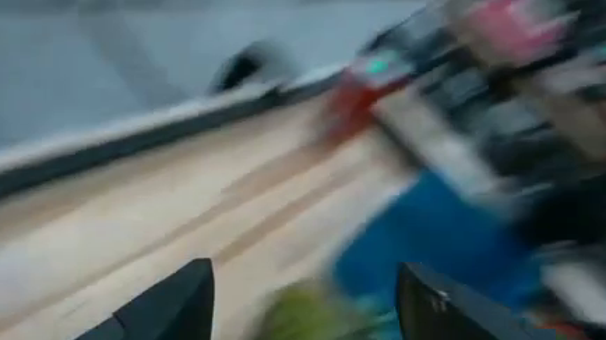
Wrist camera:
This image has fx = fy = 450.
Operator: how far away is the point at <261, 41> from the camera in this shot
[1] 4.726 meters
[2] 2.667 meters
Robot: 2
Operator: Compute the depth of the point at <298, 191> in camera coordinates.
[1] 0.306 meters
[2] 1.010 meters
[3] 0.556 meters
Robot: 3
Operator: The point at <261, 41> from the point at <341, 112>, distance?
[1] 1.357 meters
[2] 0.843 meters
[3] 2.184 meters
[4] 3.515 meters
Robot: 3
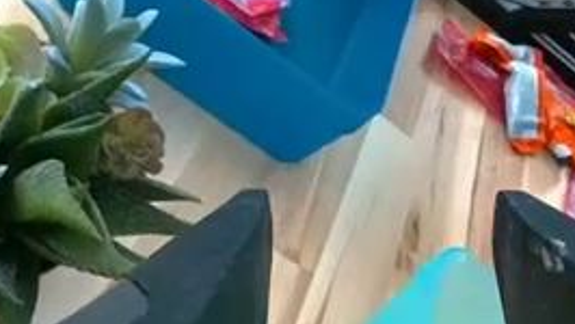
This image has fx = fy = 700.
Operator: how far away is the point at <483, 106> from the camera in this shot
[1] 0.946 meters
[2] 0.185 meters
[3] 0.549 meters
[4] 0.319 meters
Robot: 3
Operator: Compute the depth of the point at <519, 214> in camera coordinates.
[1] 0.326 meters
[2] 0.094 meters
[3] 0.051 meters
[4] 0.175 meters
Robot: 2
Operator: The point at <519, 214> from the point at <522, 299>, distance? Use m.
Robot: 0.011 meters
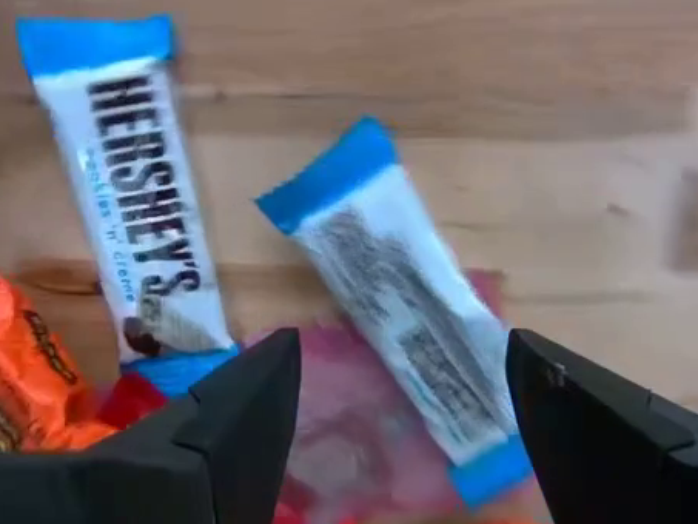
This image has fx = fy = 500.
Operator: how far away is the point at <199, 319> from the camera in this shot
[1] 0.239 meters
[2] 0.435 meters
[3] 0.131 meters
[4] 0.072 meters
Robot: 3
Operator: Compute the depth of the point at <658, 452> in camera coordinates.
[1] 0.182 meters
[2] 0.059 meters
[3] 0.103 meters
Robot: 2
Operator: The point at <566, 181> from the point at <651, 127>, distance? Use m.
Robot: 0.022 meters
